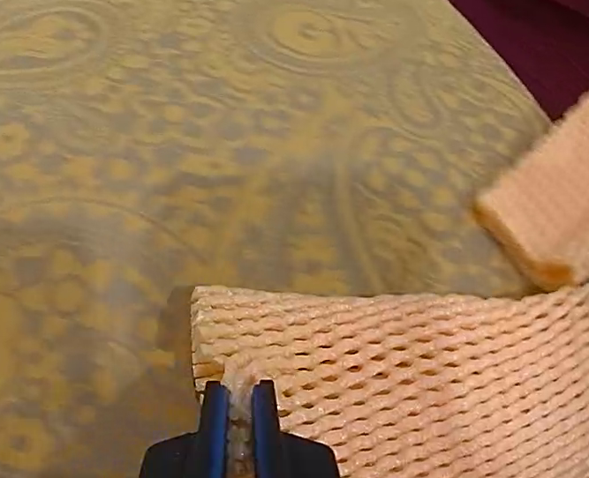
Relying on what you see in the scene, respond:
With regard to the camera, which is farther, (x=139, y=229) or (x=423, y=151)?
(x=423, y=151)

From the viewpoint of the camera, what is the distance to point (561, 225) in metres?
0.187

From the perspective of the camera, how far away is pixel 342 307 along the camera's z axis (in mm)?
149

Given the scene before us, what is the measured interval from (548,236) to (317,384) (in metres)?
0.111

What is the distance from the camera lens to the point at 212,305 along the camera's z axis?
146mm

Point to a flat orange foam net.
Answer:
(415,389)

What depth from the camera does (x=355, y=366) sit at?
135 mm

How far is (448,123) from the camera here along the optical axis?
22.8cm

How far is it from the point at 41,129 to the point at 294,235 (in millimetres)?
101

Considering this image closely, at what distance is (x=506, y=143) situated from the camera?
0.229 meters

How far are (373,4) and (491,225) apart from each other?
15.1 centimetres

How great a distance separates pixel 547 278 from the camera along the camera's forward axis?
0.597 ft

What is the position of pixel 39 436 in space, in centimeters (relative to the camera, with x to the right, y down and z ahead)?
(-6.7, 5.3, 12.6)

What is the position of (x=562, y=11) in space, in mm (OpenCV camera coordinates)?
(272, -226, 460)

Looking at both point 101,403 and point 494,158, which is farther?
point 494,158

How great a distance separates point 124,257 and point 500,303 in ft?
0.383

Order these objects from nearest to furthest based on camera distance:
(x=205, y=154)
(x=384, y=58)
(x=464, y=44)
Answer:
(x=205, y=154) → (x=384, y=58) → (x=464, y=44)

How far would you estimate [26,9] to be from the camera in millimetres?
222
